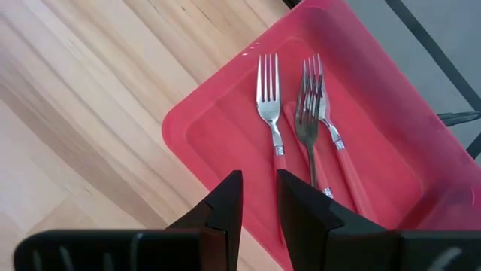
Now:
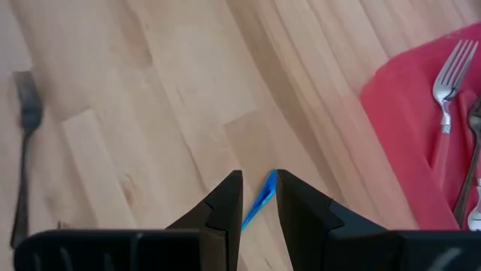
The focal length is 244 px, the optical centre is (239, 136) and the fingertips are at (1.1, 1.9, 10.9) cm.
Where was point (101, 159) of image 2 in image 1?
out of view
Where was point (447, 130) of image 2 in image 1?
[281, 152]
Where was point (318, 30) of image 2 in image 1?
[112, 79]
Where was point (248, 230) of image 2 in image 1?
out of view
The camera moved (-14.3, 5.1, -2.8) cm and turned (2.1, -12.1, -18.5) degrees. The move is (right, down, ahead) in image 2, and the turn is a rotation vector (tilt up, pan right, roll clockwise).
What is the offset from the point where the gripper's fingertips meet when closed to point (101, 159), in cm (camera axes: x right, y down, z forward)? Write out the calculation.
In image 1: out of view, so can't triangulate
Depth ~ 28.6 cm
Right of the camera ~ -16.3 cm
Down from the camera ~ 2.6 cm
From the fingertips = (right, down, depth) - fingertips = (-16.3, 2.6, 28.6) - (1.1, 1.9, 10.9) = (-17.4, 0.7, 17.7) cm
Between the fingers? no
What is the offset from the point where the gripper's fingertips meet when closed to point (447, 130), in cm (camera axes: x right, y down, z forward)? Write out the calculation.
In image 1: (281, 152)
Lens distortion: small
With the camera's turn undone = (281, 152) rotated by (-2.1, 12.1, 18.5) degrees = (327, 184)
Disparity in x = 327 - 447 = -120 px
Pixels from centre = 327 - 239 = 88 px
Depth = (focal length * move right - pixels from centre * move ahead) / disparity = (244 * (-14.3) - 88 * (-2.8)) / (-120) = (-3489.2 - (-246.4)) / (-120) = -3242.8 / (-120) = 27.0 cm
Right of the camera ~ 23.3 cm
Down from the camera ~ -0.7 cm
From the fingertips = (right, down, depth) - fingertips = (23.3, -0.7, 27.0) - (1.1, 1.9, 10.9) = (22.2, -2.6, 16.1) cm
Between the fingers? no
